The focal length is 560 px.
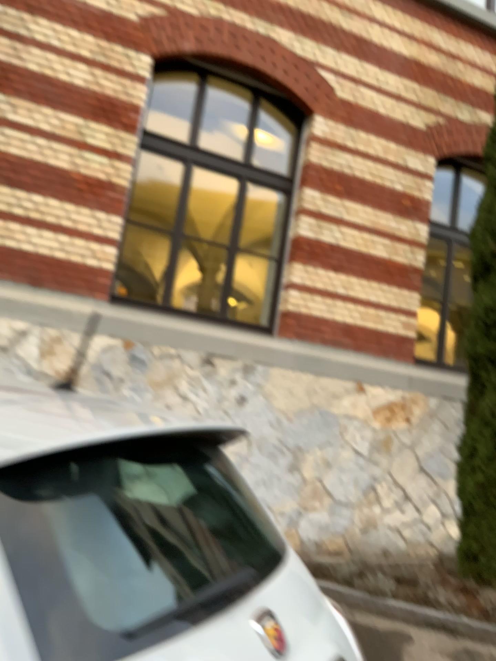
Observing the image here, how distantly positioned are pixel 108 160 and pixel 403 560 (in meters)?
4.16

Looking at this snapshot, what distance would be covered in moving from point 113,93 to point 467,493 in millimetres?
4470

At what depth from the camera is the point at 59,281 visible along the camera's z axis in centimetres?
468

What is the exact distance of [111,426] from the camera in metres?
1.16

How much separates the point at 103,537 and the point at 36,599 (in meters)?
0.18

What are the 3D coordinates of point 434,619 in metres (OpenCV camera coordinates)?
(1.30, 2.06, 3.89)

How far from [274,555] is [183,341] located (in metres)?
3.55

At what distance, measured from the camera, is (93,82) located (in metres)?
4.87

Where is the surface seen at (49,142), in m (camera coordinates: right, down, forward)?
(-1.67, -1.53, 4.72)

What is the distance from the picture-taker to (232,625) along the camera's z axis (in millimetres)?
1152

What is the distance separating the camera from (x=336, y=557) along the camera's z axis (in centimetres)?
458

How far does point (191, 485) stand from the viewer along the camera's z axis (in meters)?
1.40

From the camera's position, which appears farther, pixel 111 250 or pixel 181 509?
pixel 111 250

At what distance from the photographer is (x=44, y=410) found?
116cm

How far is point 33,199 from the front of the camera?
4648mm

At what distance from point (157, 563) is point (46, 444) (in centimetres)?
36

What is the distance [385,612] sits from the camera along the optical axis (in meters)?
3.96

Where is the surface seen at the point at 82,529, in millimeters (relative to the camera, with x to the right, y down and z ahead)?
(-305, 383, 1040)

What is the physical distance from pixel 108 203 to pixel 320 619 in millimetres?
4105
